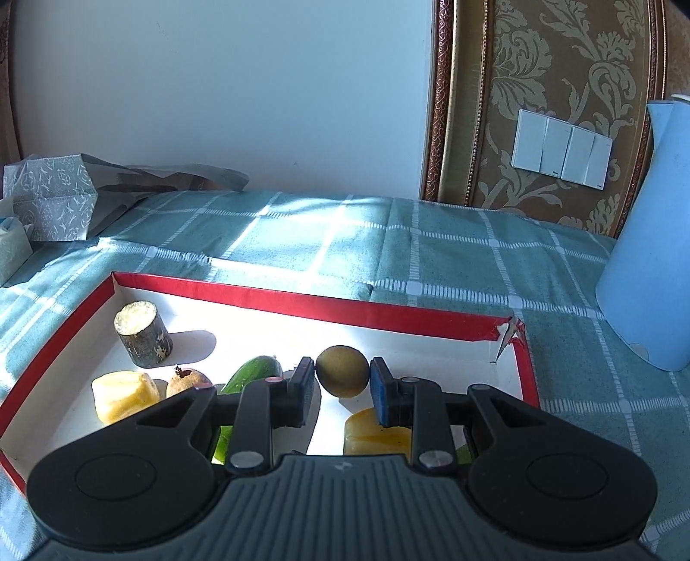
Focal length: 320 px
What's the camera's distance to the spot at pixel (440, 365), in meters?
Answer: It's 0.193 meters away.
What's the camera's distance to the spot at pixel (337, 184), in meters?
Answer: It's 0.552 meters away.
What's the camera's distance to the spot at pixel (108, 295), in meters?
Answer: It's 0.223 meters away.
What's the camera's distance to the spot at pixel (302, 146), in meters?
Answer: It's 0.521 meters away.
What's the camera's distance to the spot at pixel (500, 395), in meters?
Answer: It's 0.080 meters away.
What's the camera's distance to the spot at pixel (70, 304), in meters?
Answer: It's 0.244 meters away.
